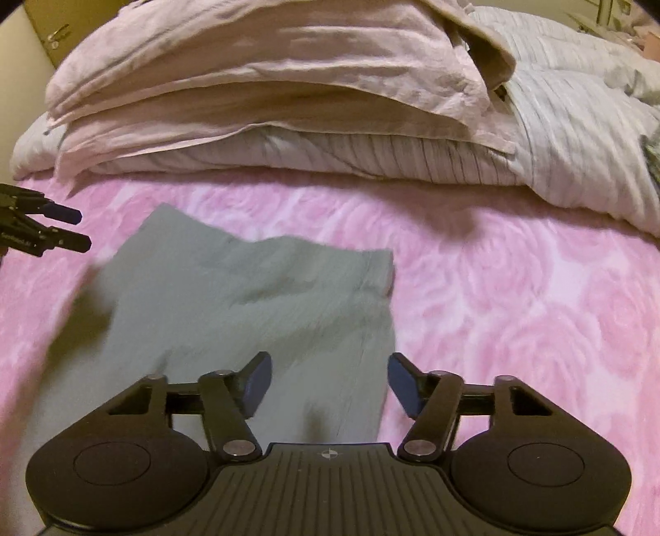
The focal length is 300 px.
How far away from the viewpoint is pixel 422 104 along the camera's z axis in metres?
0.178

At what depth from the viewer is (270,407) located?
23.8 centimetres

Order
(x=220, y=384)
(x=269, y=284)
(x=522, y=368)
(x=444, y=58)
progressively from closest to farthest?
(x=220, y=384) → (x=444, y=58) → (x=522, y=368) → (x=269, y=284)

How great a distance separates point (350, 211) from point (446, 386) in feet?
0.841

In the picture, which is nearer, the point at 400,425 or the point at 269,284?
the point at 400,425

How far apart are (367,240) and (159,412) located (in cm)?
25.6

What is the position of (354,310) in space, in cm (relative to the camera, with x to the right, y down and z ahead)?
(3.2, 2.3, 26.4)

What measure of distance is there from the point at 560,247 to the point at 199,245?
1.323ft

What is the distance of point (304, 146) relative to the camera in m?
0.295

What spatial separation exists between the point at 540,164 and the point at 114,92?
0.507 metres

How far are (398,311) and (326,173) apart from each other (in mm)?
185

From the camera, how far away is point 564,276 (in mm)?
240

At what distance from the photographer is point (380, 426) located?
0.713 feet

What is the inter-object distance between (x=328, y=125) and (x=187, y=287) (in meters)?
0.219

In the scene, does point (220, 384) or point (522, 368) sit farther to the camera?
point (522, 368)

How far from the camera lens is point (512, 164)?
23.1cm

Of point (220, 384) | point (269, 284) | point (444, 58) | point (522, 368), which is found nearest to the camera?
point (220, 384)

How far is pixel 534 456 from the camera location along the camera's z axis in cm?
4.5

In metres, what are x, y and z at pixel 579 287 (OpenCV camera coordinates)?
(0.269, 0.005, 0.231)

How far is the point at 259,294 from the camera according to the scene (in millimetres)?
287

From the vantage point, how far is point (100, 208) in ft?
1.378

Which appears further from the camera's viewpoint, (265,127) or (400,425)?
(265,127)

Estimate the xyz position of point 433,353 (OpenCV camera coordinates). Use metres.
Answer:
(0.095, 0.058, 0.235)
